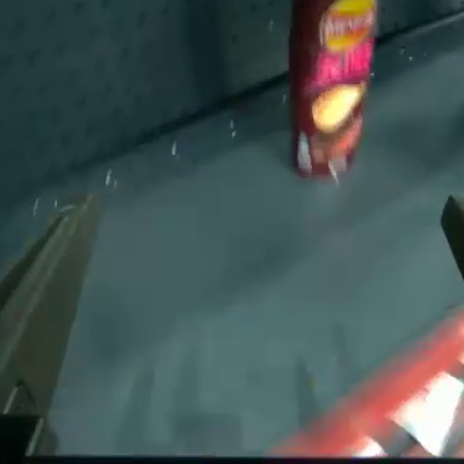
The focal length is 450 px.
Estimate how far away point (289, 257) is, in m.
0.379
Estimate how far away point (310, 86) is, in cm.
36.7
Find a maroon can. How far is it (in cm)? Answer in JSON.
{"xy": [333, 30], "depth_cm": 32.9}
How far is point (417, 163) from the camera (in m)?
0.463
